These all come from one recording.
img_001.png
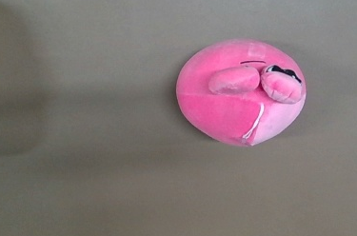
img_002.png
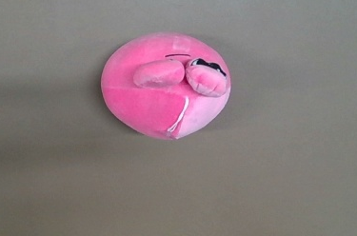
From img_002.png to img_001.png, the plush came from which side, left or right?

left

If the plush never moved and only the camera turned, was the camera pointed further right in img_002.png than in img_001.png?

yes

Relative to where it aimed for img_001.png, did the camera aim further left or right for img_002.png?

right

